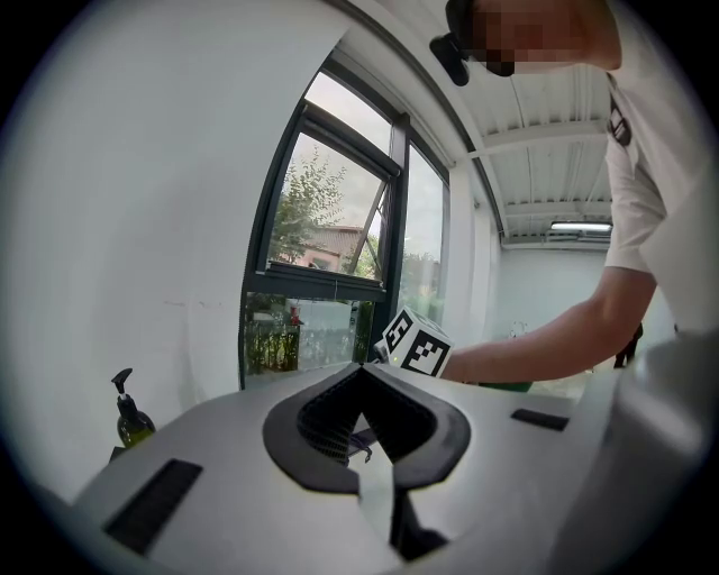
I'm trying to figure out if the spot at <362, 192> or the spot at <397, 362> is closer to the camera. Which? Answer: spot at <397, 362>
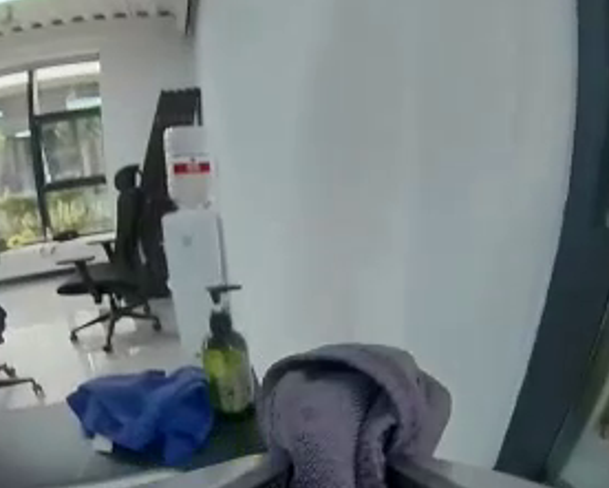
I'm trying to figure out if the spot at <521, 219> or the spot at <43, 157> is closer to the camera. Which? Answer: spot at <521, 219>
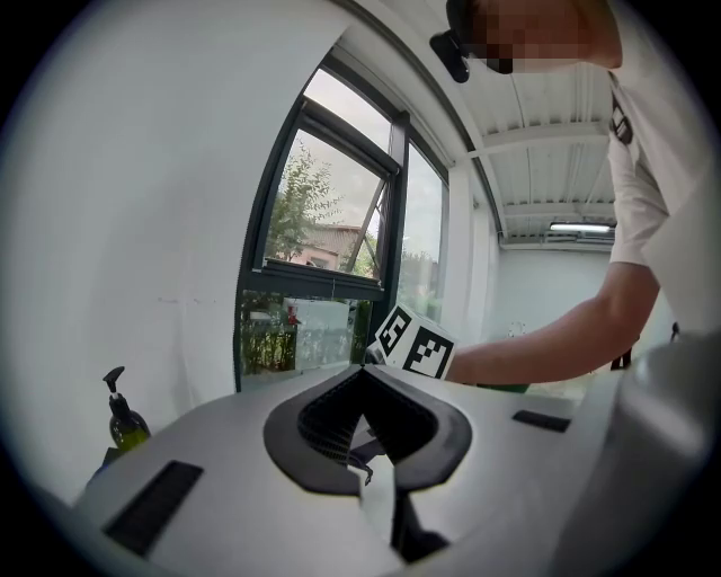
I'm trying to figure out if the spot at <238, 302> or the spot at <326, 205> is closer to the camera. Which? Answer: spot at <238, 302>
